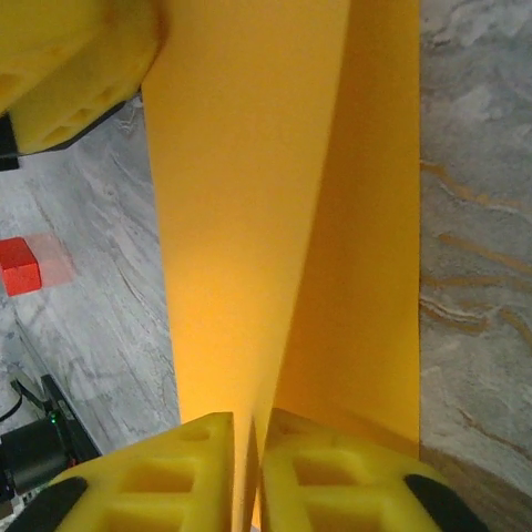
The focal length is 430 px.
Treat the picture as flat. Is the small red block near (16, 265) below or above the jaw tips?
Above.
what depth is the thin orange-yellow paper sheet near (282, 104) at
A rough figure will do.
9 cm.
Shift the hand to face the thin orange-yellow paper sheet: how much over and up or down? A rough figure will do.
Right: 1 cm, then up: 6 cm.
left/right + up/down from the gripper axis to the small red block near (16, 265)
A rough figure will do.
Left: 20 cm, then down: 9 cm.
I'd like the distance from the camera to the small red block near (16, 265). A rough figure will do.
38 cm.
